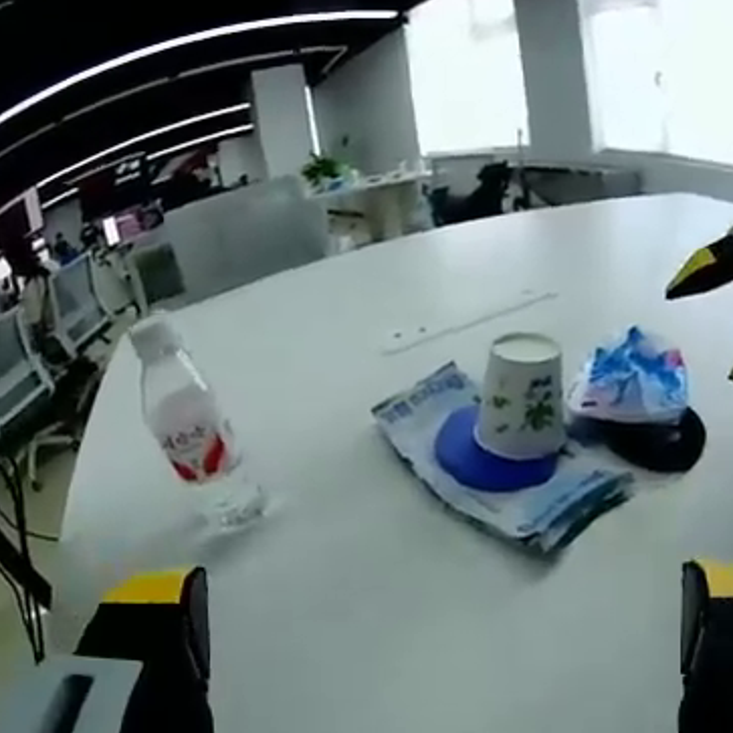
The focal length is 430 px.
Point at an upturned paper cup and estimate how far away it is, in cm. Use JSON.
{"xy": [521, 398], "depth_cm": 29.8}
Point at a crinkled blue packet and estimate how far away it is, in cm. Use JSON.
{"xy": [633, 378], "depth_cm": 30.8}
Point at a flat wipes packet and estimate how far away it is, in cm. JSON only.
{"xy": [536, 509], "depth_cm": 27.8}
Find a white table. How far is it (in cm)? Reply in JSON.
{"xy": [408, 701], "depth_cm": 18.7}
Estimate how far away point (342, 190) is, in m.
3.05
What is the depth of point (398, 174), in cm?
328.3
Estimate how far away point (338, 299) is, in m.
0.73
